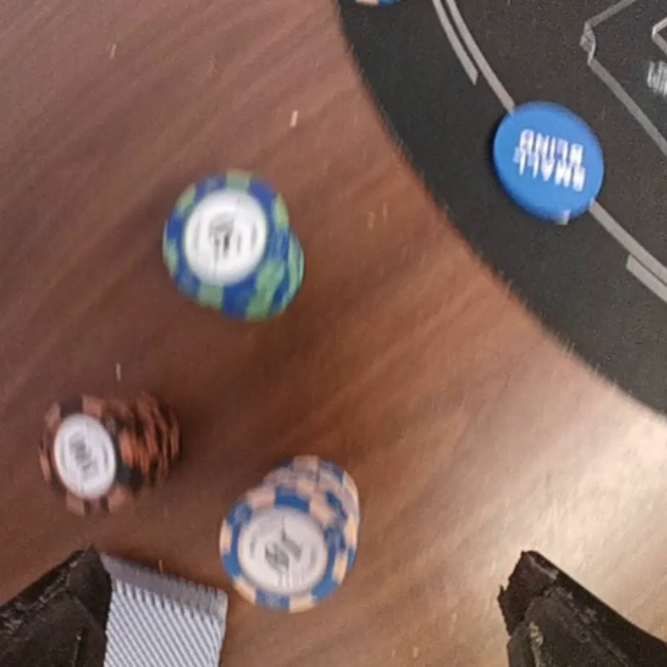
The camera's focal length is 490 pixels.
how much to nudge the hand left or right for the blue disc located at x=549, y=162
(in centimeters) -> right: 9.7
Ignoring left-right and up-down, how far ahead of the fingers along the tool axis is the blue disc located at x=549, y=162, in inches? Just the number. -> 4.7
